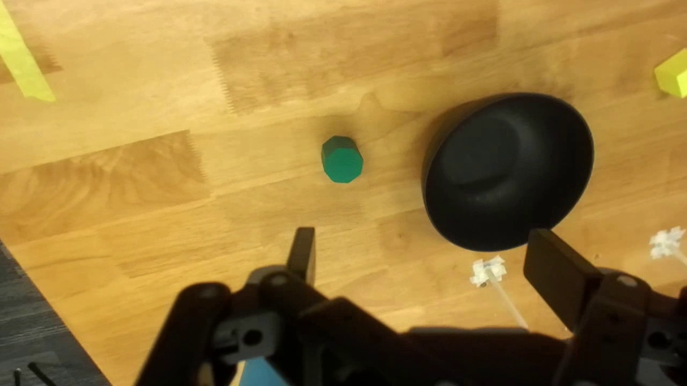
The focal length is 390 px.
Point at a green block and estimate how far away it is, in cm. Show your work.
Location: (342, 158)
Endpoints: (330, 138), (351, 181)
Size in the image = √((351 − 330)² + (181 − 138)²) = 48 px
True size ≈ 4.9 cm
Distance from the camera = focal length × true size ÷ size in the image = 390 × 4.9 ÷ 48 = 39.8 cm
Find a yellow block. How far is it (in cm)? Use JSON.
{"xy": [671, 71], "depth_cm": 40.5}
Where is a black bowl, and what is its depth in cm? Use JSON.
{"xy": [506, 173], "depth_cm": 45.0}
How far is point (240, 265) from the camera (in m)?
0.469
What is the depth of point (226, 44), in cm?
35.7
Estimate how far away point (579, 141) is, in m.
0.386
